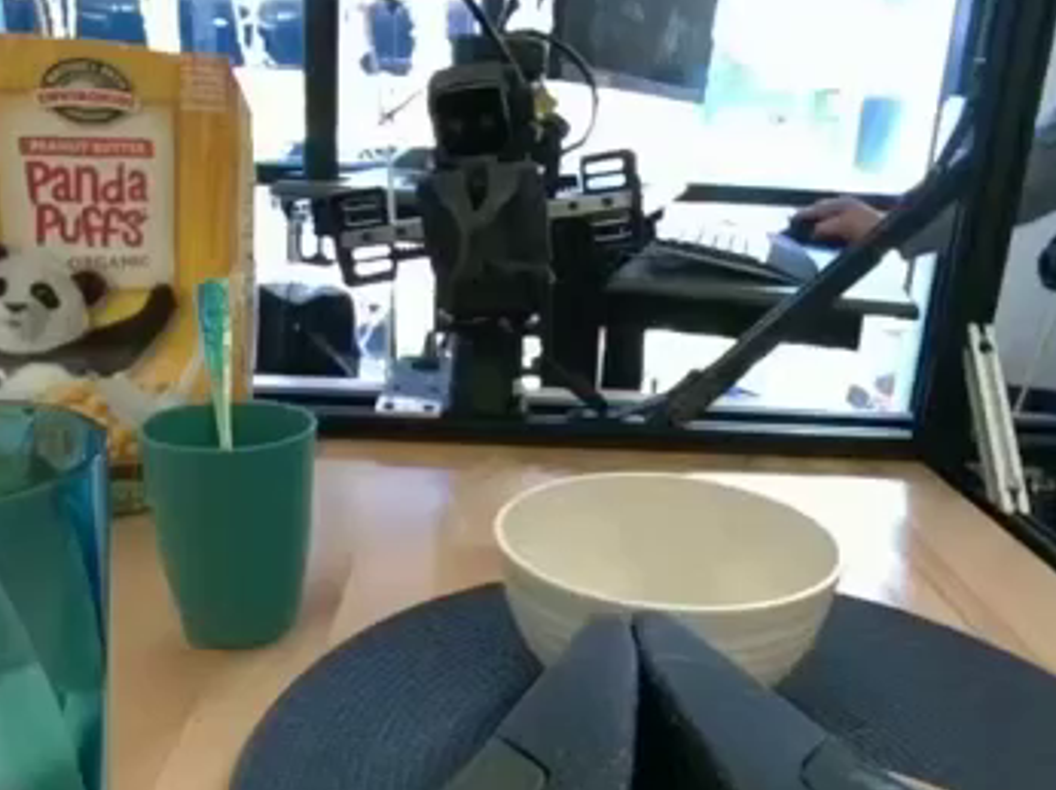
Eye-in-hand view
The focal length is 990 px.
Query: How wide do my fingers need to spread to hold the teal cup @ (227,495), in cm? Reply in plain English.
Result: Roughly 6.6 cm.
